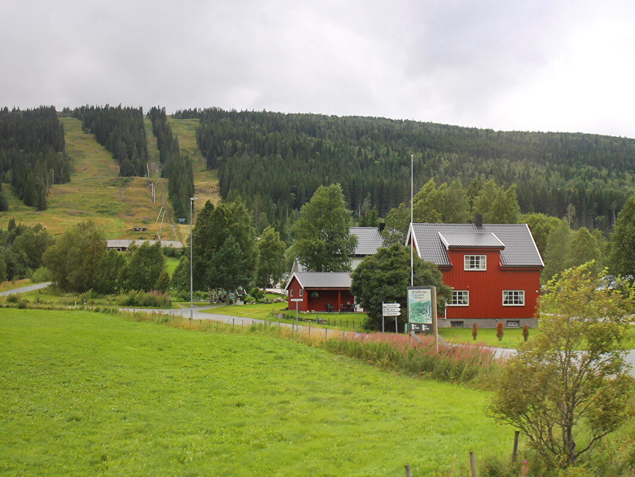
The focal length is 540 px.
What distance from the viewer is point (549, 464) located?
9404mm

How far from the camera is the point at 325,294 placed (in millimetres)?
52827

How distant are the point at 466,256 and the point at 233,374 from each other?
2955cm

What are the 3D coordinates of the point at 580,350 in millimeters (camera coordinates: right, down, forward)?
(4509, 1910, 9256)

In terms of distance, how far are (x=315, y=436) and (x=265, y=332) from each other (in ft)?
54.4

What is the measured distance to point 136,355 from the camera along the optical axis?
20.3m

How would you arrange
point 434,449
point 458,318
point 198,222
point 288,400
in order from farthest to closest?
point 198,222 > point 458,318 > point 288,400 > point 434,449

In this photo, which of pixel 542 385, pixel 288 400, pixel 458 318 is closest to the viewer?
pixel 542 385

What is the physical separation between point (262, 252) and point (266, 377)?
198ft

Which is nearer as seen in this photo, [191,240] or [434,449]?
[434,449]

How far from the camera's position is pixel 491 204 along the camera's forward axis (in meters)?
77.3

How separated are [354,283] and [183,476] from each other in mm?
29299

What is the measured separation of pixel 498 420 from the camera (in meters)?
10.4

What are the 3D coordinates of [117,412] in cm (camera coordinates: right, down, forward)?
(-513, 445, 1369)

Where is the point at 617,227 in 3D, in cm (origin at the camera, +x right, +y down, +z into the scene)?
(2055, -75, 3694)

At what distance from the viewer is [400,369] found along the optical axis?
20411mm

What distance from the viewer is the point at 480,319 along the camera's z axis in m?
43.3

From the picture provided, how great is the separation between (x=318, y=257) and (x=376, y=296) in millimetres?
25211

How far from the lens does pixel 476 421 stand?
13.5 m

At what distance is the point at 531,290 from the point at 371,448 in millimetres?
36314

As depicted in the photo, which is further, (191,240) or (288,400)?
(191,240)

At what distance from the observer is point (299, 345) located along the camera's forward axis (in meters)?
24.9

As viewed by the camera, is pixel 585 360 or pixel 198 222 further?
pixel 198 222
